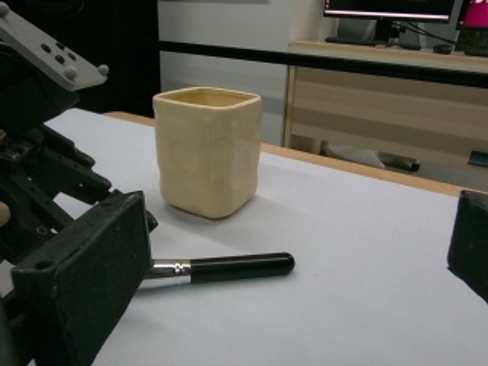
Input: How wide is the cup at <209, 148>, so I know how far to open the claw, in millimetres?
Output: 95 mm or so.
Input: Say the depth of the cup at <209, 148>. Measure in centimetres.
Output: Maybe 28.1 cm.
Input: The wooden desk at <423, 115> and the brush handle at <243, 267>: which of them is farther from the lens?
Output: The wooden desk is further away.
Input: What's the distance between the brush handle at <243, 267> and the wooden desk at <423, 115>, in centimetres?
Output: It's about 129.9 cm.
